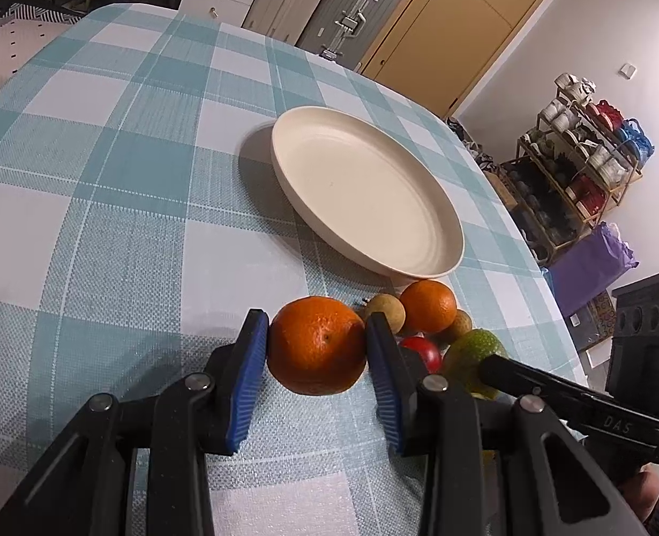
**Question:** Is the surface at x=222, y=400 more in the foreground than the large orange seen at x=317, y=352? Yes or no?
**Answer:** Yes.

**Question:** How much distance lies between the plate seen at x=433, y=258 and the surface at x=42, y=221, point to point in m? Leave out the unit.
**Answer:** 0.333

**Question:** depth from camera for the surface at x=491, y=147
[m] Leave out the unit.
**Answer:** 2.446

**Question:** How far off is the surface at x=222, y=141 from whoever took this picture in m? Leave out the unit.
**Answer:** 0.271

